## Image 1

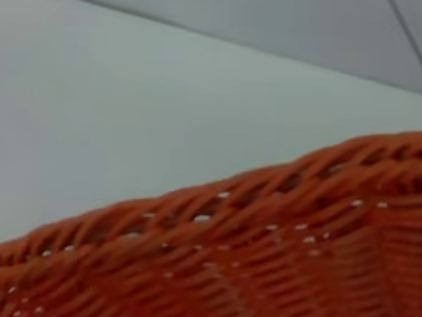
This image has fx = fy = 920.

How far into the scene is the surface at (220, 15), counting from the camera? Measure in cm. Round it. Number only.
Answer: 44
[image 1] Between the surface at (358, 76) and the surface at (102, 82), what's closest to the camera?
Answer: surface at (358, 76)
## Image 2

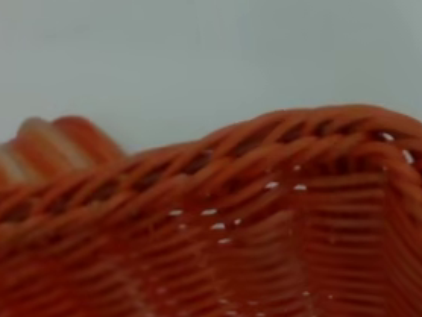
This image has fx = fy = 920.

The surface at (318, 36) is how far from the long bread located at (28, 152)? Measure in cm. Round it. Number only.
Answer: 16
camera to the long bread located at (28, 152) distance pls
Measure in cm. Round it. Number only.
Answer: 35
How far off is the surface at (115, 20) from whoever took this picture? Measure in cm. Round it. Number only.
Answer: 43
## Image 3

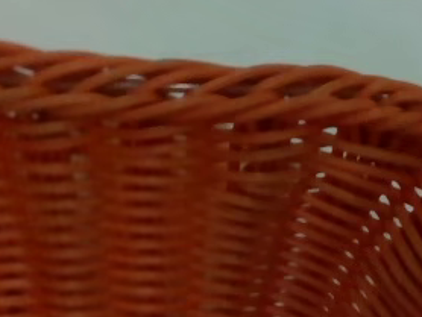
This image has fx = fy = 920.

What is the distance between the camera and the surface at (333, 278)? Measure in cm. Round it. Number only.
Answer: 25
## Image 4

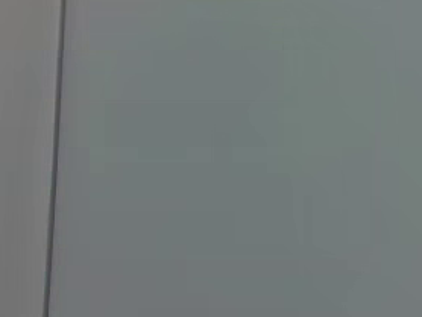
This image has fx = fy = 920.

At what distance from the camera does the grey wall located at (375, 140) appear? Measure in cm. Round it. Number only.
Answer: 46
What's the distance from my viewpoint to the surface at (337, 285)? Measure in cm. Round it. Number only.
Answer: 44
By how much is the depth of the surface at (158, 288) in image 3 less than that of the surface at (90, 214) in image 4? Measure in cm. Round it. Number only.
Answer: 27
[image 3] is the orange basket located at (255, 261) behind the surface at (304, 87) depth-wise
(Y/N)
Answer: Y.
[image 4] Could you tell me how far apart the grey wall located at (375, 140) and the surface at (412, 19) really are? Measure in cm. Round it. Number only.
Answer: 7
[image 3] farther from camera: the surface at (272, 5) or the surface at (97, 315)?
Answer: surface at (272, 5)
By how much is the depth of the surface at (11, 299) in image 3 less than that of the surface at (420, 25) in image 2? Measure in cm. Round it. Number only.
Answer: 20
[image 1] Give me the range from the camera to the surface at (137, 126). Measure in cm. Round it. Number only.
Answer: 45
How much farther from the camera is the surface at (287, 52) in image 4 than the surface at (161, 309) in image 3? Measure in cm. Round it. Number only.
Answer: 26
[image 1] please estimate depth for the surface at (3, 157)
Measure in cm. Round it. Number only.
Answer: 49
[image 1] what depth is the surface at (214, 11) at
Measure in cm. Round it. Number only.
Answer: 44
